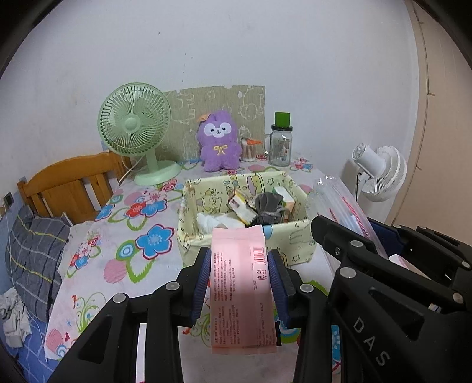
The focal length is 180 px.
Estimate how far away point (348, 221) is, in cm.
10.2
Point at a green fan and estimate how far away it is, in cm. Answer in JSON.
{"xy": [134, 129], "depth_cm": 38.8}
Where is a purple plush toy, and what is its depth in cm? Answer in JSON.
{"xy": [219, 140], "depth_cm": 55.7}
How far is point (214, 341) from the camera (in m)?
0.082
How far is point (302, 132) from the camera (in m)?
0.693
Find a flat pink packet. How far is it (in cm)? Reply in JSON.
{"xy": [240, 288], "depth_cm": 10.3}
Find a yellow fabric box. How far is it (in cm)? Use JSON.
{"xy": [298, 235], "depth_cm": 23.2}
